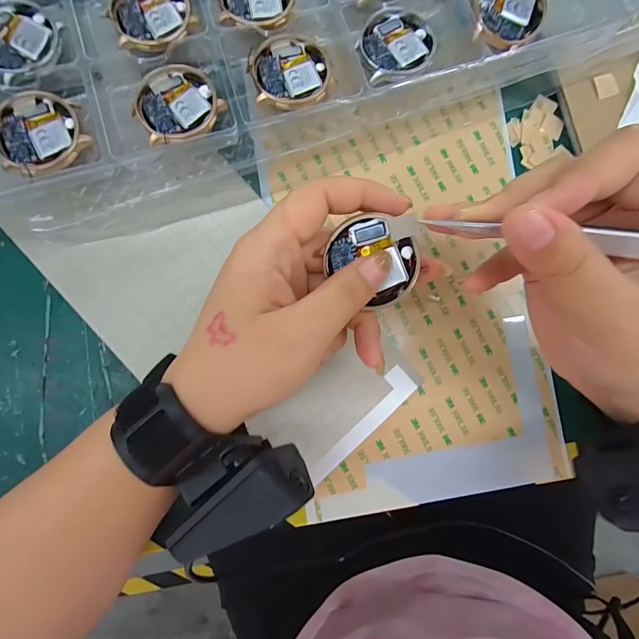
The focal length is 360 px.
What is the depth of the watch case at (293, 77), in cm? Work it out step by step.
Edges: (248, 71), (330, 71)
True span ≈ 4.7 cm
Span in pixels = 330 − 248 = 82 px
Depth = focal length × true span ÷ span in pixels = 360 × 4.7 ÷ 82 = 20.6 cm
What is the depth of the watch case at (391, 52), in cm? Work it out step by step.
Edges: (360, 59), (431, 32)
True span ≈ 4.5 cm
Span in pixels = √((431 − 360)² + (59 − 32)²) = 76 px
Depth = focal length × true span ÷ span in pixels = 360 × 4.5 ÷ 76 = 21.3 cm
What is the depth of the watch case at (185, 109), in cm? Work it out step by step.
Edges: (133, 106), (227, 106)
True span ≈ 5.3 cm
Span in pixels = 227 − 133 = 94 px
Depth = focal length × true span ÷ span in pixels = 360 × 5.3 ÷ 94 = 20.3 cm
